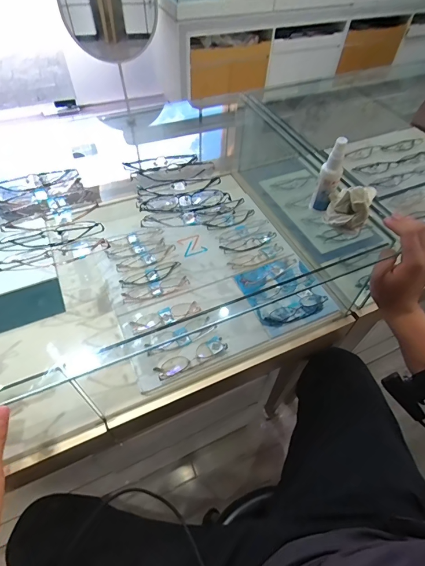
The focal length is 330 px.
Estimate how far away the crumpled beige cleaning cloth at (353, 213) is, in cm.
47.5
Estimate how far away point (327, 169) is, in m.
0.46
